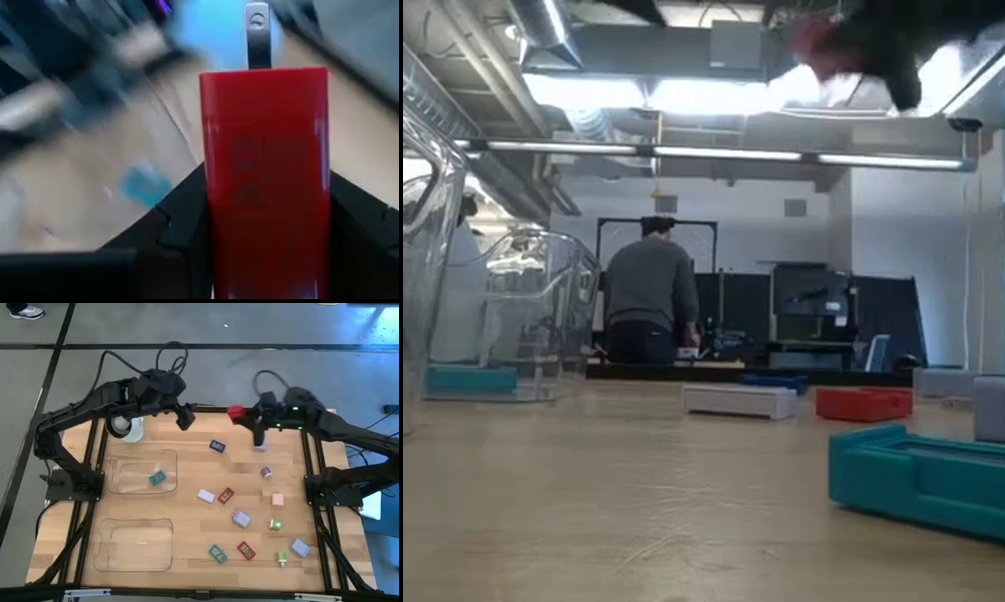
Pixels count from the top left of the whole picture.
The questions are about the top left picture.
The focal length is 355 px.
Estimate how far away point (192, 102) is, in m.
0.592
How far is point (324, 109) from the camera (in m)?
0.075
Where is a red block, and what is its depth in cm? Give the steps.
Position in the image: (265, 180)
Edges: (204, 161), (328, 159)
Apparent size = √((328 − 204)² + (161 − 159)²) = 124 px
Physical size ≈ 2.7 cm
Distance = focal length × physical size ÷ apparent size = 355 × 2.7 ÷ 124 = 7.7 cm
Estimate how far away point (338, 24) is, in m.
2.013
